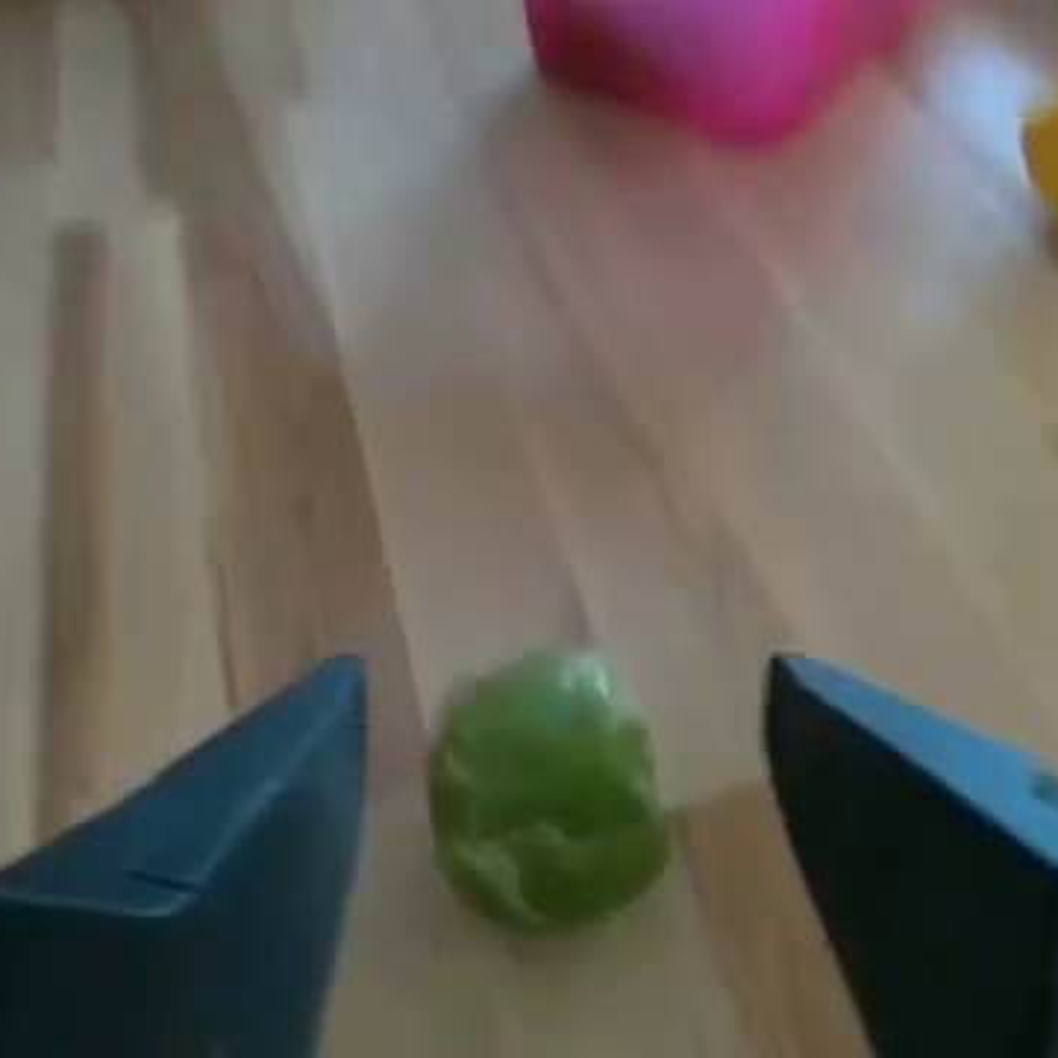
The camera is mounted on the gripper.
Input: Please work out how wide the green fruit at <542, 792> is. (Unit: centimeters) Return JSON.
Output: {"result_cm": 4.0}
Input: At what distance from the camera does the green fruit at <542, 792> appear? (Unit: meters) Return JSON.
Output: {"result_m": 0.163}
